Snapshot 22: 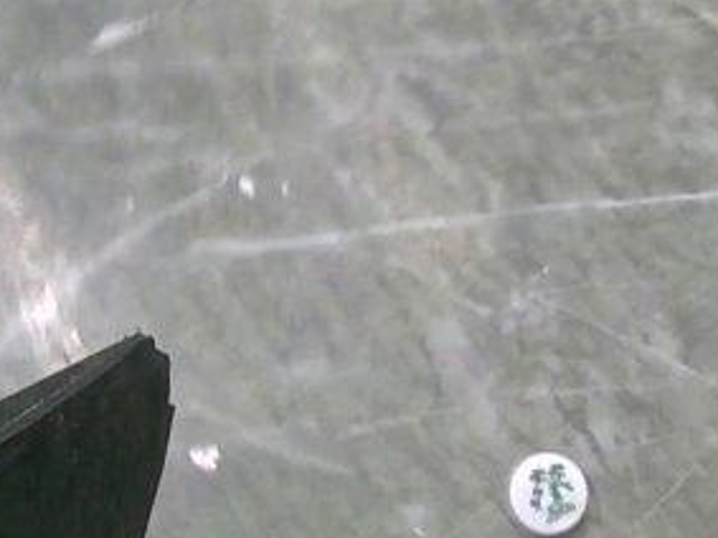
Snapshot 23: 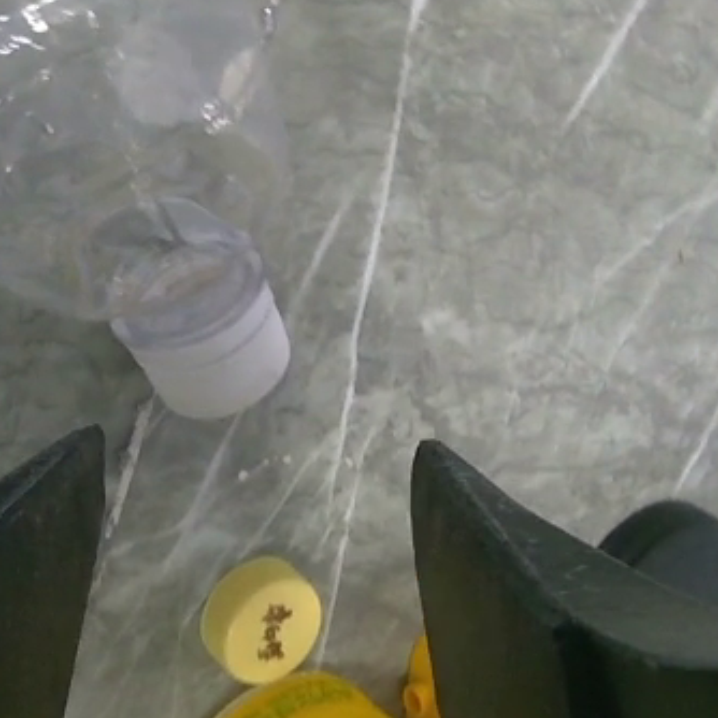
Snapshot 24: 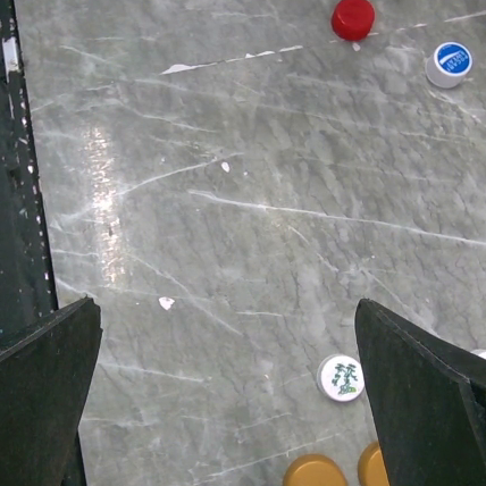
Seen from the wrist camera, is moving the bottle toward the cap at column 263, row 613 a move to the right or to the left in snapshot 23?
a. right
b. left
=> a
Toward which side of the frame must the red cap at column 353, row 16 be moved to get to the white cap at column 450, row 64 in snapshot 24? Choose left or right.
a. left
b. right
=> b
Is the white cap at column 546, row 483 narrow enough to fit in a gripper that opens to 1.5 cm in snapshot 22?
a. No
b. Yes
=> a
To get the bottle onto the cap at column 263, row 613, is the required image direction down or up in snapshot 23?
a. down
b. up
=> a
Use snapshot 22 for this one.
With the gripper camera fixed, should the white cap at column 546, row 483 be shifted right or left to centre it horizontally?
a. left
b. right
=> a
